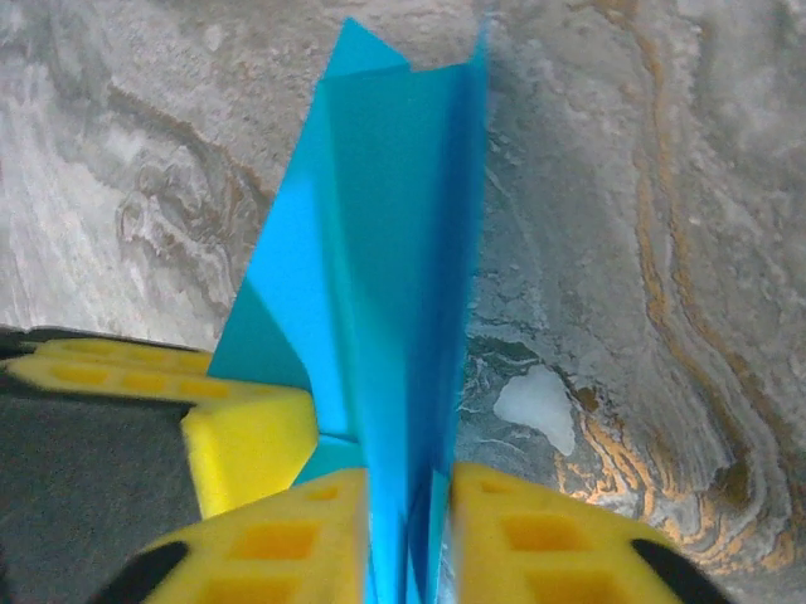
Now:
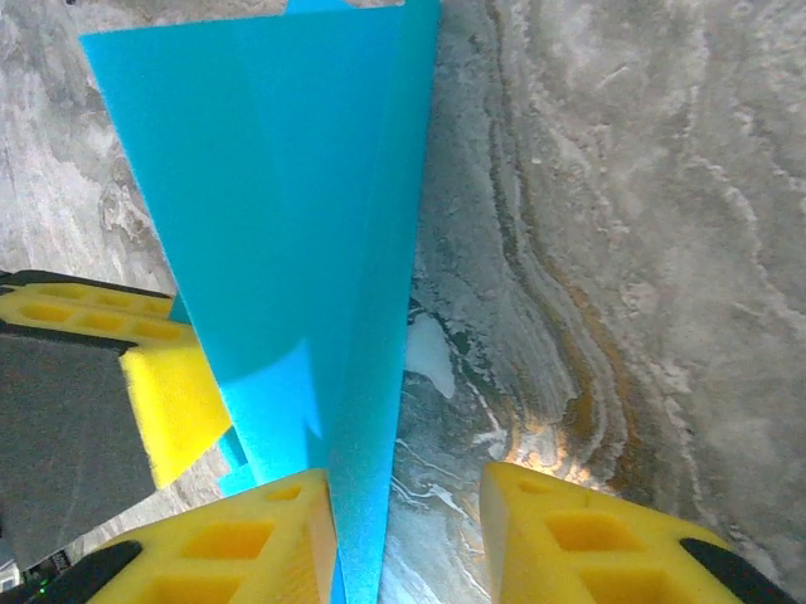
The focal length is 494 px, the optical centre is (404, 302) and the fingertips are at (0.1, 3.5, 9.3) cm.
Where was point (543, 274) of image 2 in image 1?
[694, 337]
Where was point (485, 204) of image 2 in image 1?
[627, 259]
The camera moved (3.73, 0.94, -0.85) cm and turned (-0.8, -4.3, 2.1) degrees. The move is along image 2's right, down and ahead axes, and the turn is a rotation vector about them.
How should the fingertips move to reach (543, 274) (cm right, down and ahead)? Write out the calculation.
Match in image 1: (694, 337)
Lens distortion: small
With the camera's turn undone = (694, 337) rotated by (0.8, 4.3, -2.1) degrees = (747, 320)
Disparity in x = 747 - 543 = 204 px
Pixels from centre = 747 - 404 = 343 px
Depth = (focal length * move right - pixels from centre * move ahead) / disparity = (494 * 3.73 - 343 * (-0.85)) / 204 = (1842.62 - (-291.55)) / 204 = 2134.17 / 204 = 10.5 cm
Right of the camera = (x - centre x) * depth / focal length = (543 - 404) * 10.5 / 494 = 3.0 cm
Down from the camera = (y - centre y) * depth / focal length = (274 - 302) * 10.5 / 494 = -0.6 cm
From the fingertips = (right, down, depth) - fingertips = (3.0, -0.6, 10.5) - (0.1, 3.5, 9.3) = (2.9, -4.1, 1.2) cm
Would the fingertips close on that exact spot? no
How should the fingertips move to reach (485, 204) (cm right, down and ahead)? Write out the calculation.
Match in image 1: (627, 259)
Lens distortion: small
With the camera's turn undone = (627, 259) rotated by (0.8, 4.3, -2.1) degrees = (672, 241)
Disparity in x = 672 - 485 = 187 px
Pixels from centre = 672 - 404 = 268 px
Depth = (focal length * move right - pixels from centre * move ahead) / disparity = (494 * 3.73 - 268 * (-0.85)) / 187 = (1842.62 - (-227.8)) / 187 = 2070.42 / 187 = 11.1 cm
Right of the camera = (x - centre x) * depth / focal length = (485 - 404) * 11.1 / 494 = 1.8 cm
Down from the camera = (y - centre y) * depth / focal length = (204 - 302) * 11.1 / 494 = -2.2 cm
From the fingertips = (right, down, depth) - fingertips = (1.8, -2.2, 11.1) - (0.1, 3.5, 9.3) = (1.7, -5.7, 1.8) cm
Would the fingertips close on that exact spot? no
